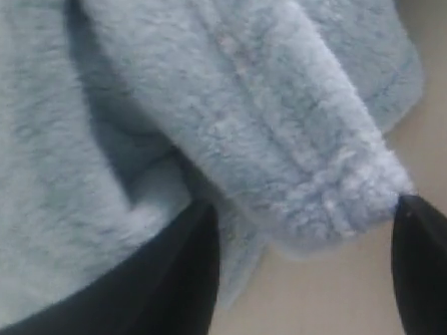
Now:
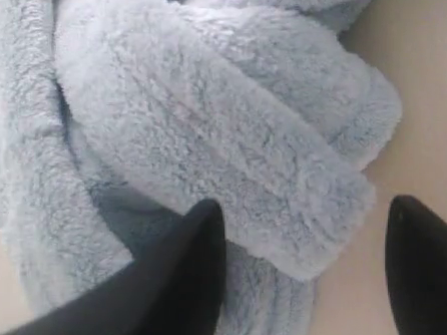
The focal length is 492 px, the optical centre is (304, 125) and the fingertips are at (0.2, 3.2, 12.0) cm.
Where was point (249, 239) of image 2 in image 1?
[247, 204]
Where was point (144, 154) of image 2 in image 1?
[165, 76]
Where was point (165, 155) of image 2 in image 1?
[191, 84]
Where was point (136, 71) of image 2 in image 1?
out of view
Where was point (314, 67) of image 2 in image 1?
[371, 27]
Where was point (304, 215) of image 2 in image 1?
[325, 195]
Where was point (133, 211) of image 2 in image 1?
[120, 127]
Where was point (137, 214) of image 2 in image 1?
[123, 132]
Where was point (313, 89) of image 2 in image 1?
[363, 49]
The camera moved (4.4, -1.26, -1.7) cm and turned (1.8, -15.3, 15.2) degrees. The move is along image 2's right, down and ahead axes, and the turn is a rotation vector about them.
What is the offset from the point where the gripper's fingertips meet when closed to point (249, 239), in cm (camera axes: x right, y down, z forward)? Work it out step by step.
In image 1: (247, 204)
Lens distortion: small
Corrected for the turn = (247, 204) rotated by (-1.8, 15.3, -15.2) degrees = (403, 216)
Parallax in x = 403 - 249 = 154 px
Pixels from centre = 403 - 304 = 99 px
Depth = (focal length · move right - pixels from centre · move ahead) / parallax = (492 · 4.4 - 99 · (-1.7)) / 154 = (2164.8 - (-168.3)) / 154 = 2333.1 / 154 = 15.1 cm
Right of the camera = (x - centre x) · depth / focal length = (249 - 304) · 15.1 / 492 = -1.7 cm
Down from the camera = (y - centre y) · depth / focal length = (239 - 125) · 15.1 / 492 = 3.5 cm
From the fingertips = (right, down, depth) - fingertips = (-1.7, 3.5, 15.1) - (0.2, 3.2, 12.0) = (-1.9, 0.3, 3.1) cm
Between the fingers? no
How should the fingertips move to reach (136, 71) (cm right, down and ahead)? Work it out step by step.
In image 1: out of view, so can't triangulate
Estimated depth ≈ 15.4 cm
Right of the camera = (x - centre x) · depth / focal length = (136 - 304) · 15.4 / 492 = -5.3 cm
Down from the camera = (y - centre y) · depth / focal length = (71 - 125) · 15.4 / 492 = -1.7 cm
From the fingertips = (right, down, depth) - fingertips = (-5.3, -1.7, 15.4) - (0.2, 3.2, 12.0) = (-5.5, -4.9, 3.4) cm
Between the fingers? no
